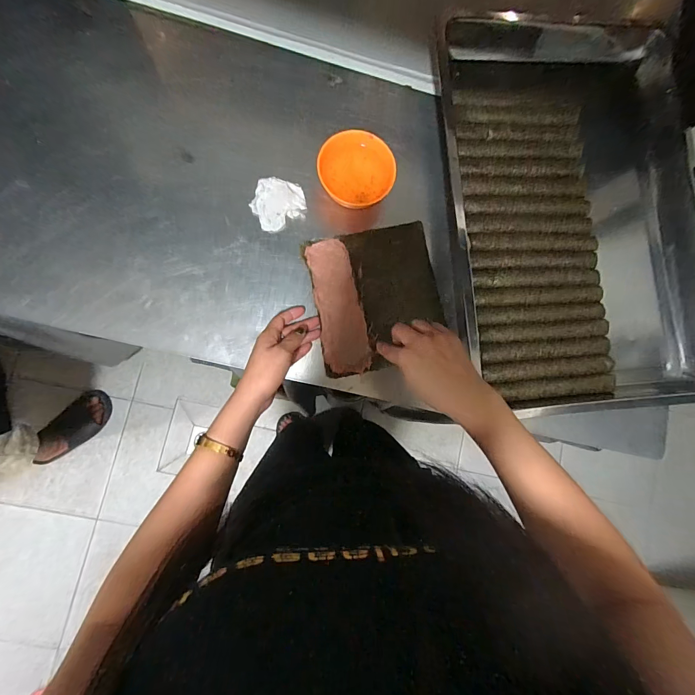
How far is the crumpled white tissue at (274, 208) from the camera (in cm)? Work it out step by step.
Edges: (248, 205), (306, 205)
Physical span ≈ 8.3 cm
Span in pixels = 306 - 248 = 58 px
Focal length ≈ 350 px
Distance from the camera = focal length × physical span / span in pixels = 350 × 8.3 / 58 = 50.1 cm
